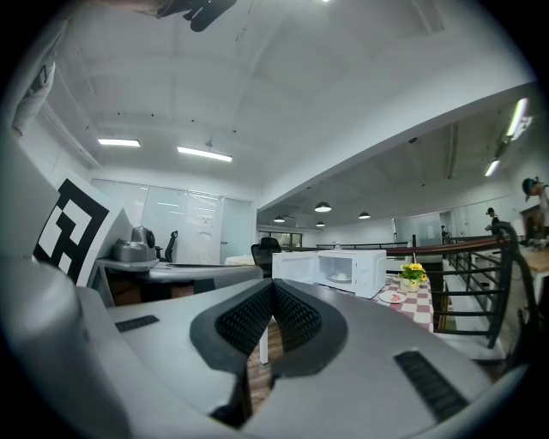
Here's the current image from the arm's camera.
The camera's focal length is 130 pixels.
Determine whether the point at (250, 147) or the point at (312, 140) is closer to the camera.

point at (312, 140)

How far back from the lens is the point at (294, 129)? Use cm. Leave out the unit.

265

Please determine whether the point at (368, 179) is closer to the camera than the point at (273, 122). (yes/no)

No.

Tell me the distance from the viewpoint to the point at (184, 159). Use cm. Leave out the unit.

322

